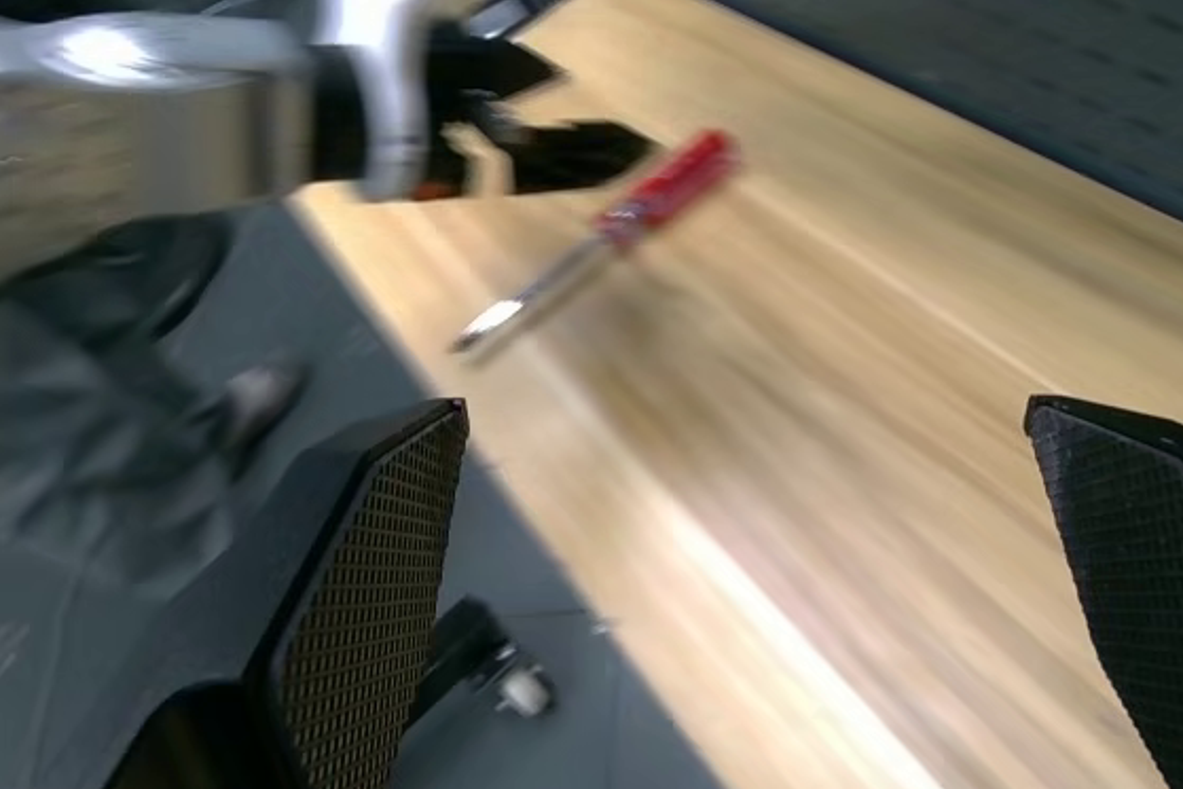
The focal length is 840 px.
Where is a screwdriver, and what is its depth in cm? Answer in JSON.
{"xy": [707, 157], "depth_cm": 43.5}
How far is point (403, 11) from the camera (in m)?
0.276
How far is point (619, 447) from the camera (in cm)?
36.7
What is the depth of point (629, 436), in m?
0.369
